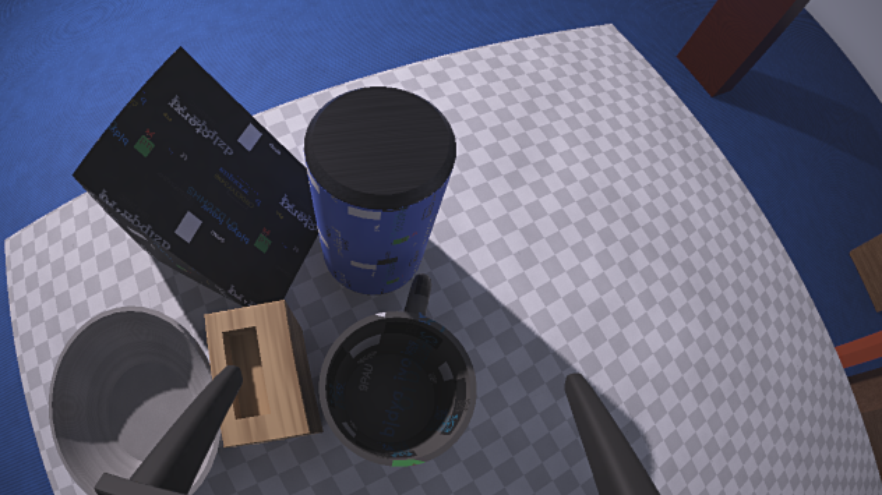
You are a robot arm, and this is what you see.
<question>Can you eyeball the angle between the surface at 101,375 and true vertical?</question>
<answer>48 deg</answer>
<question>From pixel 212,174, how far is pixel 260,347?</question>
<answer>10.7 cm</answer>
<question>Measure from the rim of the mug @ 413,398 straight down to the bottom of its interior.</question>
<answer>6.8 cm</answer>
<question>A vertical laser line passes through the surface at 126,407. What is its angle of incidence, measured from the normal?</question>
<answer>0 deg</answer>
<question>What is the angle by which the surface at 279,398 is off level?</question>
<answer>0 deg</answer>
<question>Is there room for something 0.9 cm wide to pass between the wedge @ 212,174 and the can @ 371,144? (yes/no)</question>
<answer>No</answer>
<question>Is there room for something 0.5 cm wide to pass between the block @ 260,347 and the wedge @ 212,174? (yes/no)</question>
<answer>Yes</answer>
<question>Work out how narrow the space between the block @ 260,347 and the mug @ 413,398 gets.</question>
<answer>0.9 cm</answer>
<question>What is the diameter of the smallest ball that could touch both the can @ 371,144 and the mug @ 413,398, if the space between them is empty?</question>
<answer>0.9 cm</answer>
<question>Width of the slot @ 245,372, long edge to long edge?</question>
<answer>1.8 cm</answer>
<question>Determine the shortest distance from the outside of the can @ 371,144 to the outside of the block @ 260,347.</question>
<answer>3.7 cm</answer>
